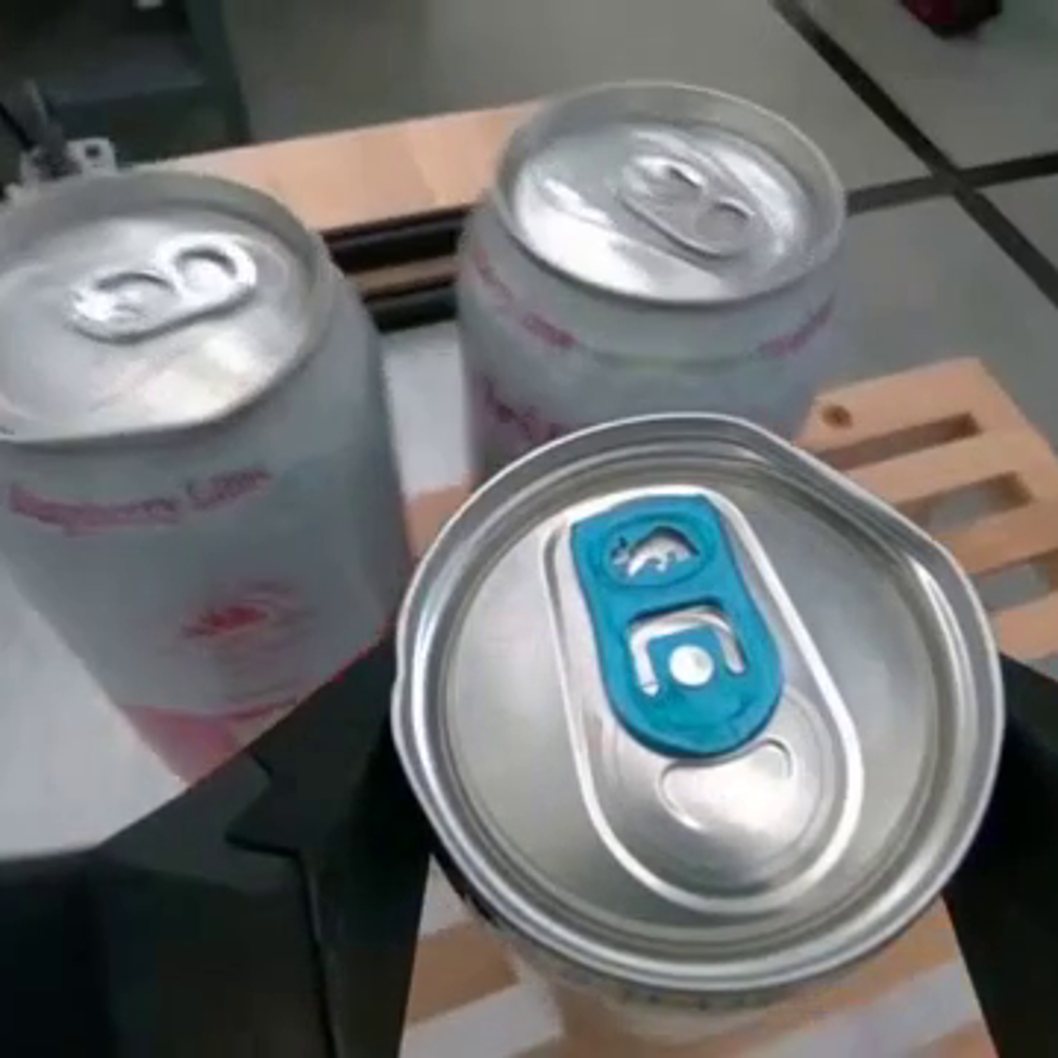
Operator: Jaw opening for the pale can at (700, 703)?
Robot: 52 millimetres
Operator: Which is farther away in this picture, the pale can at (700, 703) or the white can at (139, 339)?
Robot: The white can
